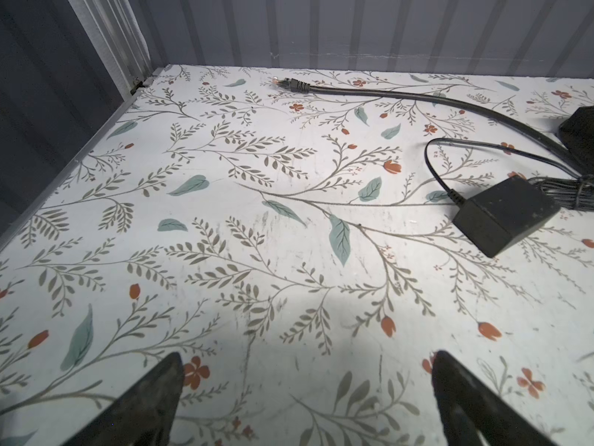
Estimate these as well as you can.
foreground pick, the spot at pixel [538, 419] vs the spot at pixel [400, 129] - The spot at pixel [538, 419]
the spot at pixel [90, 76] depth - 13.3 in
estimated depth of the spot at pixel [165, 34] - 14.5 in
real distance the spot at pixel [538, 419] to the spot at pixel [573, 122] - 10.1 in
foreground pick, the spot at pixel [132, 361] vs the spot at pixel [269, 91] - The spot at pixel [132, 361]
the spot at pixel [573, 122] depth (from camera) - 8.9 in
